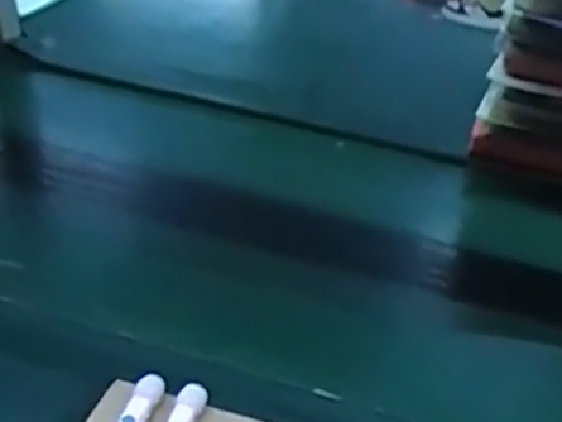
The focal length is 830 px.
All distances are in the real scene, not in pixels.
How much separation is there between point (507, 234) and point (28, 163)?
59.7cm

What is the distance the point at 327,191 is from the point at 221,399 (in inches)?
17.25

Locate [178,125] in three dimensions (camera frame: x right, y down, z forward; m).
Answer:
(-0.133, -0.111, 1.097)

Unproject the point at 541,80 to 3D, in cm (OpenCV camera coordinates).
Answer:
(27.5, -13.8, 86.3)

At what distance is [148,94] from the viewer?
110.4 cm

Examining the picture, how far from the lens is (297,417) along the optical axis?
60.9cm

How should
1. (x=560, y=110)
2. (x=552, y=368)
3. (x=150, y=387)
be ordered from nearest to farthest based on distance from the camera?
1. (x=150, y=387)
2. (x=552, y=368)
3. (x=560, y=110)

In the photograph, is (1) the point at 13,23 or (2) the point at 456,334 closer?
(2) the point at 456,334

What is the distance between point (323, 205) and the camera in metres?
1.026

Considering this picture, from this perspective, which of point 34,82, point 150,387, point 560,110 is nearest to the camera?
point 150,387

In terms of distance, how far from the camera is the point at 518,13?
829 mm

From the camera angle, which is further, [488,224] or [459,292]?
[488,224]

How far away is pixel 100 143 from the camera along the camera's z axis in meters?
1.129

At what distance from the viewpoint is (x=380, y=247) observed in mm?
1130

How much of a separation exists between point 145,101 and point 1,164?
0.643ft

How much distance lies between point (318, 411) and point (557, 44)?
18.42 inches

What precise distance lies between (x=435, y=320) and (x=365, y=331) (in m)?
0.073

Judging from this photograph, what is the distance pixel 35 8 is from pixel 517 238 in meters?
0.722

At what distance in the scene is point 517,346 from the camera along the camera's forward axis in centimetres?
77.9

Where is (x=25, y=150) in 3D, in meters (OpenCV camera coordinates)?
(-0.316, -0.074, 1.056)

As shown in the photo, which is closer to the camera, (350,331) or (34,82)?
(350,331)

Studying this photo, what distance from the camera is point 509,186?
0.919 meters

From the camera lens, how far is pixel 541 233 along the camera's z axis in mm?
933
